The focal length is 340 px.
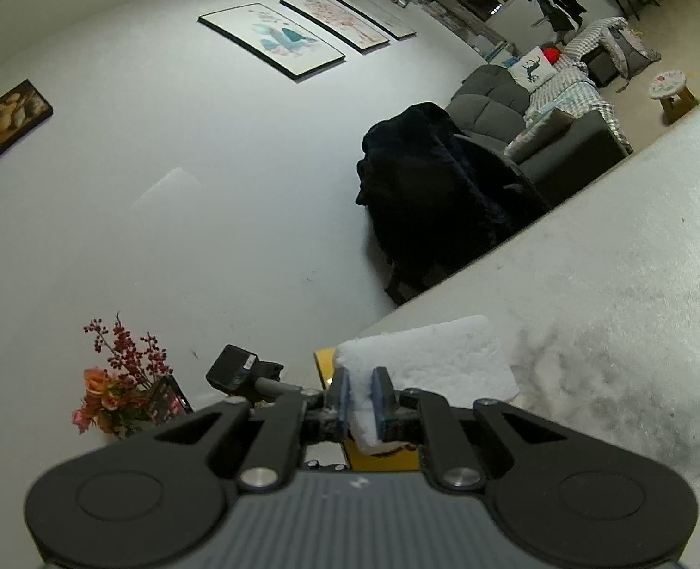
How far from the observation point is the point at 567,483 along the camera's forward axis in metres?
0.043

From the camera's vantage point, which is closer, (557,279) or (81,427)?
(557,279)

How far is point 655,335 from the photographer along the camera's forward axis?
0.125 m

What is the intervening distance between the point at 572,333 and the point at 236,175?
108.1cm

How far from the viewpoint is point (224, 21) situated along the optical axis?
51.72 inches

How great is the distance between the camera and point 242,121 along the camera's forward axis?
45.03 inches

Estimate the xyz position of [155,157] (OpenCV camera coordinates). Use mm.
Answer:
(-625, -410, 927)

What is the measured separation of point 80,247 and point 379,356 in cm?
95.2

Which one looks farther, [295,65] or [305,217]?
[295,65]

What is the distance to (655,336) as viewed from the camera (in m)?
0.124

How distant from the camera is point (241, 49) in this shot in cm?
129.9

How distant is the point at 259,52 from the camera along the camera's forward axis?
52.31 inches

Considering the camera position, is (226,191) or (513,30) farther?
(513,30)

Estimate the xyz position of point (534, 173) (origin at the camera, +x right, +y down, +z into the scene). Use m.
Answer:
(0.531, -0.325, 0.861)

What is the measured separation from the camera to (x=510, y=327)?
251mm

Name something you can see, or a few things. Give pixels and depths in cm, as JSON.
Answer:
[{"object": "white sponge", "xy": [435, 359], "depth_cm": 16.0}]

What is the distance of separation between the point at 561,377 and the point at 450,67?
3046 millimetres

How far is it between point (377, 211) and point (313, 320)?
0.390 metres
